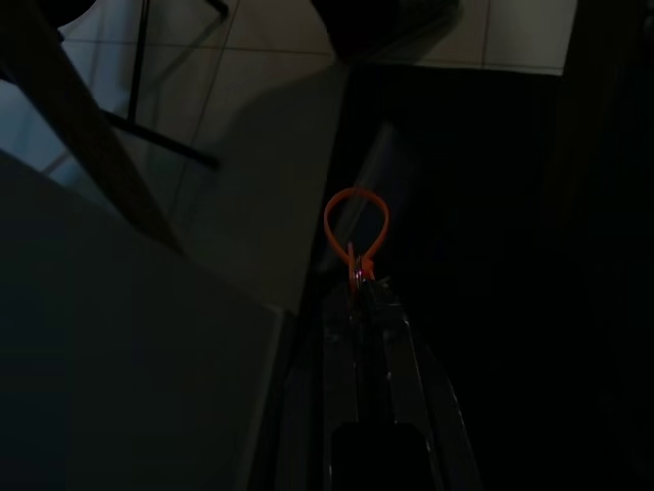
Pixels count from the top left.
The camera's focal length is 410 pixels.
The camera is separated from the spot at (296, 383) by seven centimetres.
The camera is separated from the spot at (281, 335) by sixty-seven centimetres.
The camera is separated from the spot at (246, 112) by eighty-six centimetres.
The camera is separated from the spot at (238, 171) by eighty-three centimetres.
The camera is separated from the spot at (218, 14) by ninety-five centimetres.
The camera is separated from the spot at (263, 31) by ninety-one centimetres.
